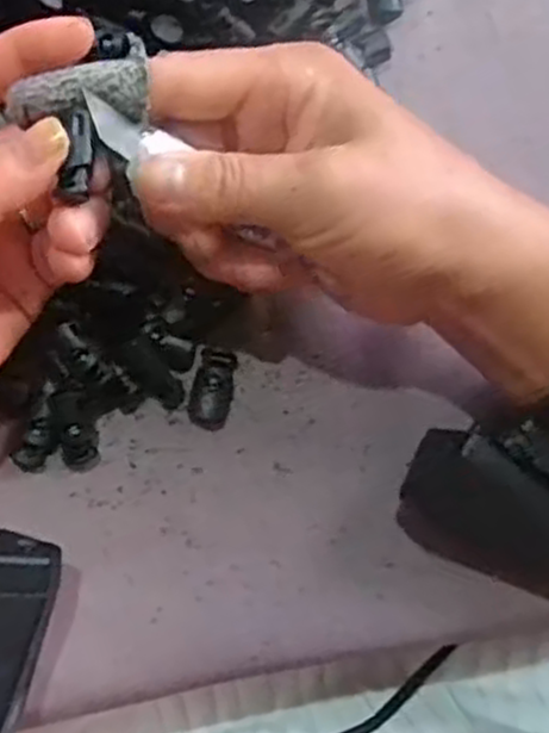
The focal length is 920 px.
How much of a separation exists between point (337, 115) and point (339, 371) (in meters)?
0.110

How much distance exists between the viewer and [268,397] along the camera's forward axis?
0.347 meters

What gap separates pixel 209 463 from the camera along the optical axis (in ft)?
1.126

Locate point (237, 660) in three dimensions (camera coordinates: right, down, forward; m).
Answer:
(-0.014, 0.105, 0.333)

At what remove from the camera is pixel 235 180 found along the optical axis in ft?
0.872

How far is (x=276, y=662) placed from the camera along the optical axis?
0.334 meters

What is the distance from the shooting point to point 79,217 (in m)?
0.269

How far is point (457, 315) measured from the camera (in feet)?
0.973

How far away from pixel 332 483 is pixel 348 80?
0.475ft

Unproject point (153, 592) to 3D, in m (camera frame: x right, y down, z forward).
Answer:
(-0.045, 0.082, 0.334)

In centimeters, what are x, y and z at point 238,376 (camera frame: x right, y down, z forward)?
(-1.4, 0.3, 34.8)

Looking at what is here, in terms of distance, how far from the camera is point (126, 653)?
327mm

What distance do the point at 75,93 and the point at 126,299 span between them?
0.303ft

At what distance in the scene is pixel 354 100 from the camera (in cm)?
27.4

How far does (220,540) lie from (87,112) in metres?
0.162

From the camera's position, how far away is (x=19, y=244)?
0.995 ft

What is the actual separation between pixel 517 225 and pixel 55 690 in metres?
0.220

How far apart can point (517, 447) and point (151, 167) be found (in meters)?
0.151
